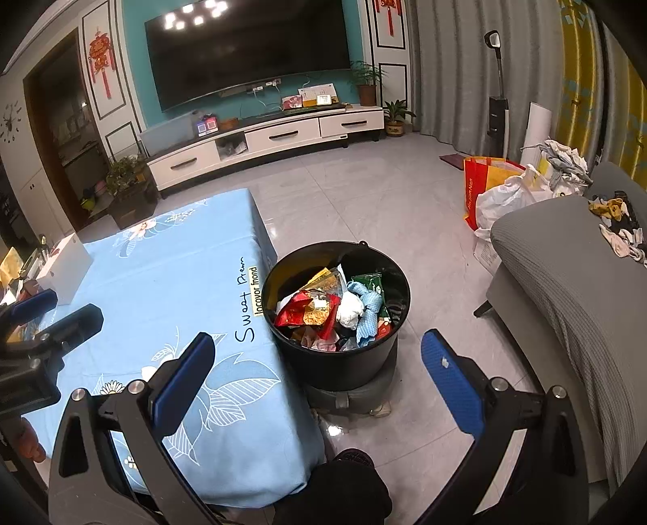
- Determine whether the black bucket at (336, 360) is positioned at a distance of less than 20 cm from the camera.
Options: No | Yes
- No
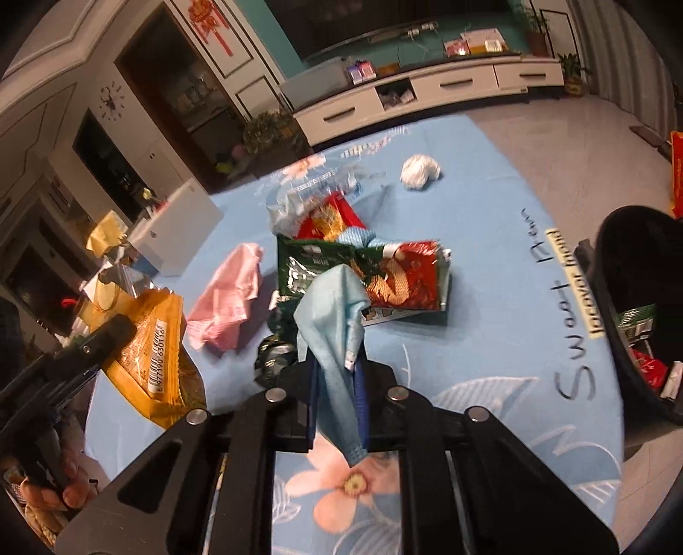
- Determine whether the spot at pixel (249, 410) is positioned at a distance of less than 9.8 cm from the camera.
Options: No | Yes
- Yes
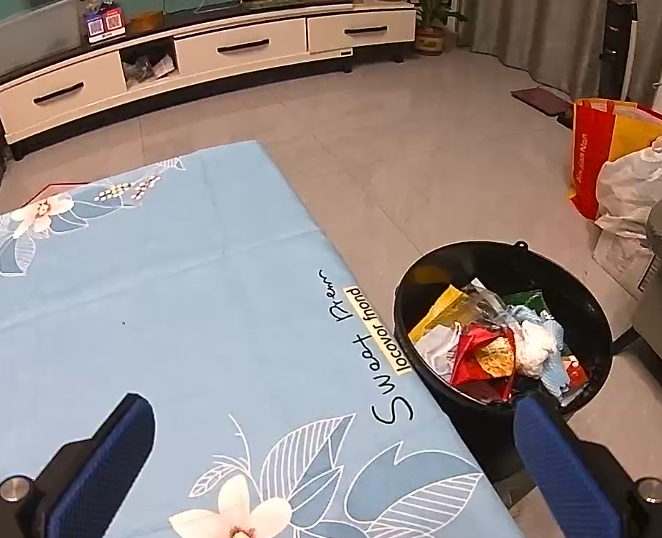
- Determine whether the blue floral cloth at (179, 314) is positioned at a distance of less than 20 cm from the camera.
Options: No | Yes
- No
